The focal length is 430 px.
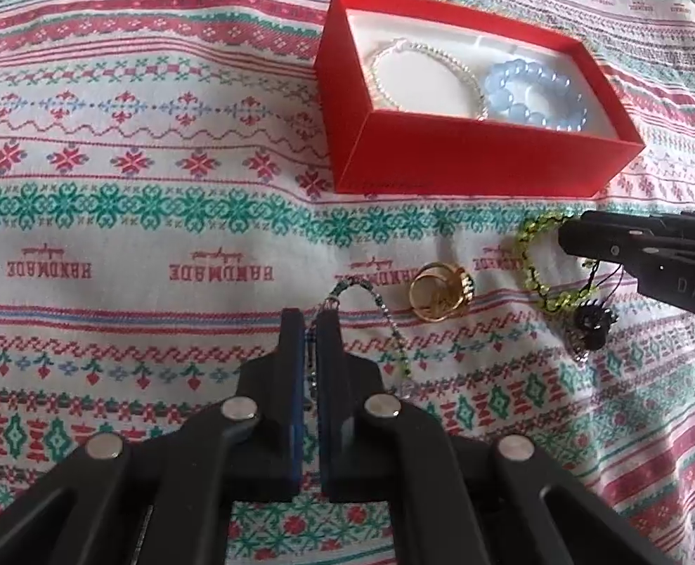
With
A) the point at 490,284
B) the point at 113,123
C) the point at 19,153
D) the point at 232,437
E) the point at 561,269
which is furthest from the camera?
the point at 561,269

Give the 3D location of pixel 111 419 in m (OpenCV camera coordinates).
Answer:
(-0.081, 0.051, 0.131)

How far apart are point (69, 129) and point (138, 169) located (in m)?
0.04

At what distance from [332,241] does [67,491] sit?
0.15m

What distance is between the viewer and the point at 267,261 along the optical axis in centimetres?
16.4

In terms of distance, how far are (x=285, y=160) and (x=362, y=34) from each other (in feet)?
0.26

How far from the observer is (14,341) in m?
0.13

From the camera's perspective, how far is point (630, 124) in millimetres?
205

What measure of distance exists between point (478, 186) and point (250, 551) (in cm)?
19.1

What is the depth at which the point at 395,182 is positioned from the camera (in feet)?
0.64

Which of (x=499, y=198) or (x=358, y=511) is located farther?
(x=499, y=198)

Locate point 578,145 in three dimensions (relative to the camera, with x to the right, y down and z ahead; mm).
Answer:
(117, -63, 186)

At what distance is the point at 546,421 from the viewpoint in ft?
0.57

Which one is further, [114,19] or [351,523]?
[114,19]

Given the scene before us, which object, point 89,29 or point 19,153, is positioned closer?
point 19,153

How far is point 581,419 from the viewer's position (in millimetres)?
172

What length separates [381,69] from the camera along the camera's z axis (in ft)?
0.61

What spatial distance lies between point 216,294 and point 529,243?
0.16m

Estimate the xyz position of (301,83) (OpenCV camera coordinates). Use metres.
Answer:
(-0.024, -0.107, 0.216)

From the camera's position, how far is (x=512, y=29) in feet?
0.70

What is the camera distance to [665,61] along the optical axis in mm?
371

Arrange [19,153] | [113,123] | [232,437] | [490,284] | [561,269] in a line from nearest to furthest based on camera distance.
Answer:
[232,437] < [19,153] < [113,123] < [490,284] < [561,269]

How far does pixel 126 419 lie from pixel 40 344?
43 millimetres
